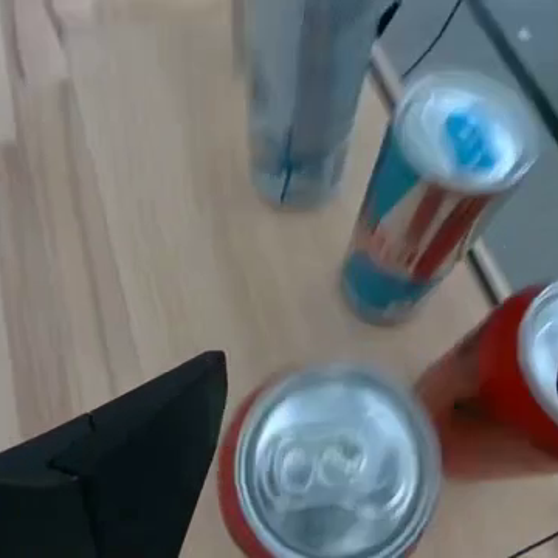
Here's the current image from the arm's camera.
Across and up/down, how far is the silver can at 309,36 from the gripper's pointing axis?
left: 1.1 in and up: 3.1 in

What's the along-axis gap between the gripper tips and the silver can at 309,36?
about 5.0 in

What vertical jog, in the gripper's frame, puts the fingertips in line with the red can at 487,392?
down: 1.6 in

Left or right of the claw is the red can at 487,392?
right

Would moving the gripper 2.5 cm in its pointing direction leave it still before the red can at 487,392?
yes

